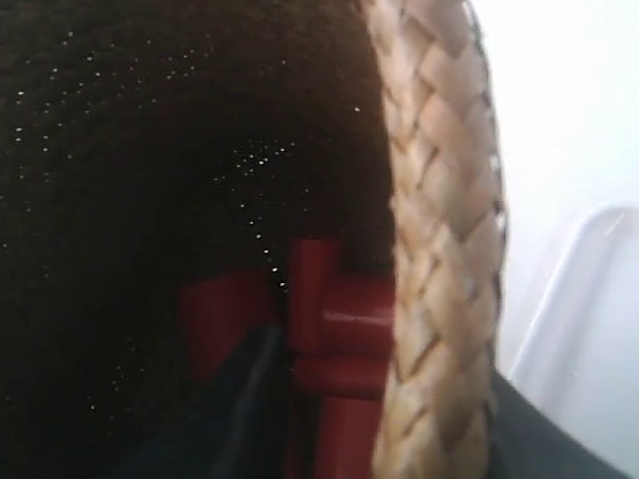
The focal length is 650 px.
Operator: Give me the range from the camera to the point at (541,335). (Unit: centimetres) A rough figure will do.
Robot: I'd estimate 37 cm.
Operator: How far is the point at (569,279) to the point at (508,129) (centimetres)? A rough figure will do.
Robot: Somewhere around 13 cm.
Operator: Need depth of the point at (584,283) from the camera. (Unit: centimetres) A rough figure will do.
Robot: It's about 38 cm away.
